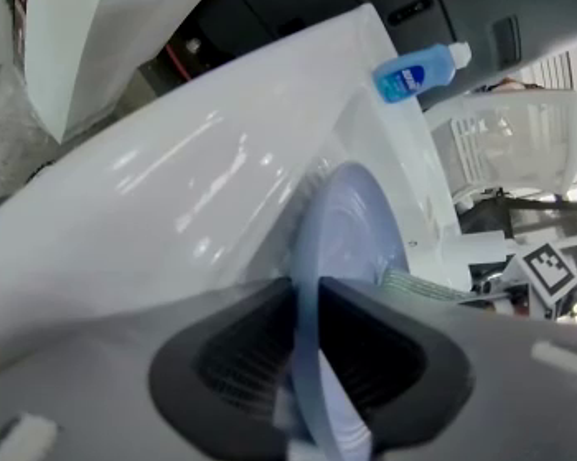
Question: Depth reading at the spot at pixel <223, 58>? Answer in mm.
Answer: 451 mm.

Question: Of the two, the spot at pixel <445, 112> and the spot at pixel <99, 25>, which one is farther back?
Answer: The spot at pixel <445, 112>.

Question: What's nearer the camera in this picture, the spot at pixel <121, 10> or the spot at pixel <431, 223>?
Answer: The spot at pixel <121, 10>.

